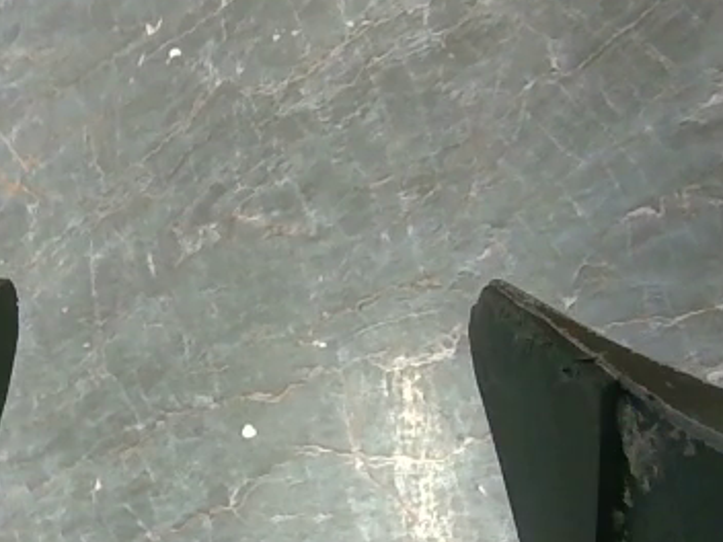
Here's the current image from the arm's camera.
1. Tell me how far into the scene the spot at x=153, y=325 sits, measured from the camera. A rough figure will do.
Approximately 41 centimetres
2. Straight-line distance, the spot at x=153, y=325 to the spot at x=479, y=220? A rough figure will do.
Approximately 18 centimetres
3. Camera-to-spot at x=604, y=389 range? A rough figure will do.
Approximately 10 centimetres
4. Estimate the distance between the camera and the spot at x=615, y=462. A rough figure will do.
Approximately 10 centimetres
5. what is distance of the spot at x=426, y=7 to the camera
A rough figure will do.
Approximately 36 centimetres
6. What's the distance from my viewpoint to the spot at x=401, y=487? A rough figure will do.
Approximately 35 centimetres
7. Tell me the distance from the camera to the spot at x=479, y=220. A rough figure will do.
Approximately 35 centimetres
